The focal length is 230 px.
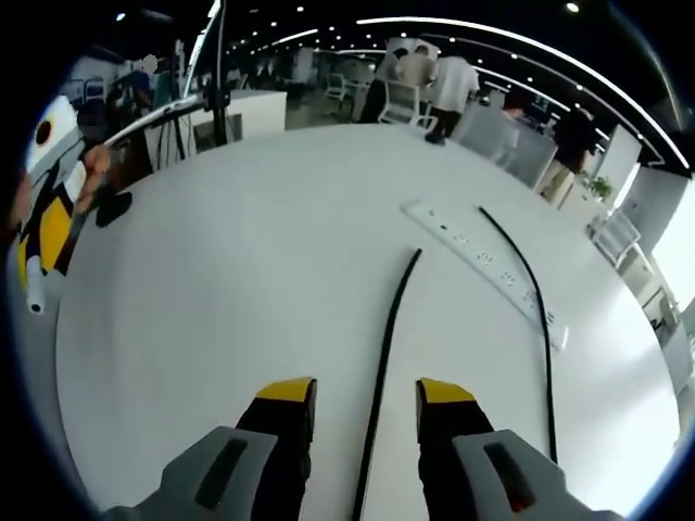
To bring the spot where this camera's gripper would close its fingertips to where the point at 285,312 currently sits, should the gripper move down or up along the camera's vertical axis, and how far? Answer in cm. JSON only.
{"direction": "up", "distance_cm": 2.6}

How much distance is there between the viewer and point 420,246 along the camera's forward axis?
0.27 meters

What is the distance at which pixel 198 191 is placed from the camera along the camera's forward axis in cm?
29.9

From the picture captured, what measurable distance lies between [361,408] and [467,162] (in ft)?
2.32

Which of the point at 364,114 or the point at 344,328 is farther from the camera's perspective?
the point at 364,114

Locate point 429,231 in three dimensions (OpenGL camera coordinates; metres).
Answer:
(0.098, 0.053, -0.299)

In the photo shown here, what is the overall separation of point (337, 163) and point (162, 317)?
38.5 cm

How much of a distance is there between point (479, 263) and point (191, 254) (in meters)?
0.35

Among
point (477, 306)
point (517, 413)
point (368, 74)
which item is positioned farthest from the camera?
point (368, 74)

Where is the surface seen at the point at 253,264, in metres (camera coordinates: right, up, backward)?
(-0.106, 0.007, -0.219)

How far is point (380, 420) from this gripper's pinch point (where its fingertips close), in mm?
51

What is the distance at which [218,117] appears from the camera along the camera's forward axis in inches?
18.01

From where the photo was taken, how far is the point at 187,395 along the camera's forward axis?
122mm

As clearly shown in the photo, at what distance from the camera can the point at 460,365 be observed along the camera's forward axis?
17.7cm

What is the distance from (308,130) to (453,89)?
2.39 metres

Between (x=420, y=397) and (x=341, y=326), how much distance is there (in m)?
0.11

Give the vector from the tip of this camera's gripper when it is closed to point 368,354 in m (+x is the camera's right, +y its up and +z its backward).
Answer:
(0.005, -0.005, -0.050)

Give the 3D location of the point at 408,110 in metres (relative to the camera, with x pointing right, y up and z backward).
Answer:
(0.544, 1.700, -1.960)

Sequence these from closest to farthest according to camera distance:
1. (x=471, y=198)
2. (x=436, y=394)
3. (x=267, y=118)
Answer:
(x=436, y=394)
(x=471, y=198)
(x=267, y=118)

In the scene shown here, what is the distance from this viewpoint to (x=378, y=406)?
0.14 meters

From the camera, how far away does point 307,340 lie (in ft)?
0.58

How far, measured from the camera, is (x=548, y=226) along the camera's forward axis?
42.8 cm

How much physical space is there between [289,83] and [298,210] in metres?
4.93

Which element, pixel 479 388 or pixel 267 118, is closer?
pixel 479 388

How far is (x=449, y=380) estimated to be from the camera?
167 millimetres

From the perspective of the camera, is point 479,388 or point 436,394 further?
point 479,388

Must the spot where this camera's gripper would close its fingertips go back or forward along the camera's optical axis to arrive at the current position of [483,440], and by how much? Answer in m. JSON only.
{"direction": "back", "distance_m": 0.075}
